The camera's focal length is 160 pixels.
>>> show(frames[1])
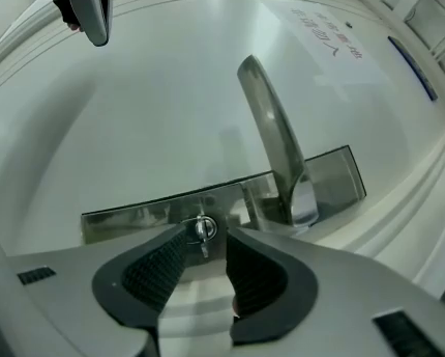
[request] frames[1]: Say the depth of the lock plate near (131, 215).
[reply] Around 14.9cm.
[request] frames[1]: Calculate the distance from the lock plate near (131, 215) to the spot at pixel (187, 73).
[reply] Roughly 19.3cm in a straight line.
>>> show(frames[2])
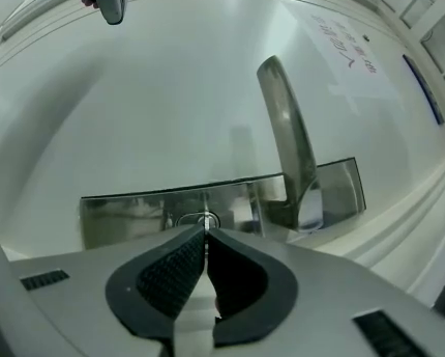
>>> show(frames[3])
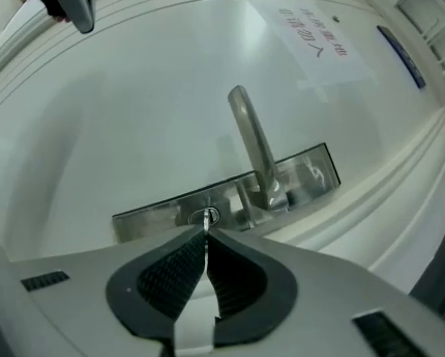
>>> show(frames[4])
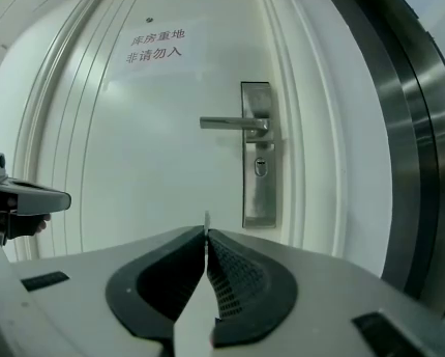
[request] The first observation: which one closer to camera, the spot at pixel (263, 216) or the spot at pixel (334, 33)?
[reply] Pretty sure it's the spot at pixel (263, 216).
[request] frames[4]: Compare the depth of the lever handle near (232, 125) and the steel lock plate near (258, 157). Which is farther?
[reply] That's the steel lock plate.
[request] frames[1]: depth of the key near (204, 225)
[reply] Close to 14.8cm.
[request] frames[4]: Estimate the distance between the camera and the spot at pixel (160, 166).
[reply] The spot at pixel (160, 166) sits about 34.4cm away.
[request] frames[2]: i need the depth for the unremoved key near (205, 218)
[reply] 14.9cm or so.
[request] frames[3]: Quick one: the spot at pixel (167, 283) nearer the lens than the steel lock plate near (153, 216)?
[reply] Yes.
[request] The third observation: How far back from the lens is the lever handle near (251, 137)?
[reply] Approximately 14.7cm.
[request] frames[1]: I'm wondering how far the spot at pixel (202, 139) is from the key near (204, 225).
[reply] Around 9.1cm.
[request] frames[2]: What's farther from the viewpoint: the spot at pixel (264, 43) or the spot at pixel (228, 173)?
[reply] I'd go with the spot at pixel (264, 43).
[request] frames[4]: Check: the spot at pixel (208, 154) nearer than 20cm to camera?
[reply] No.
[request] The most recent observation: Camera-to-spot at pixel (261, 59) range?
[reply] That's 34.4cm.
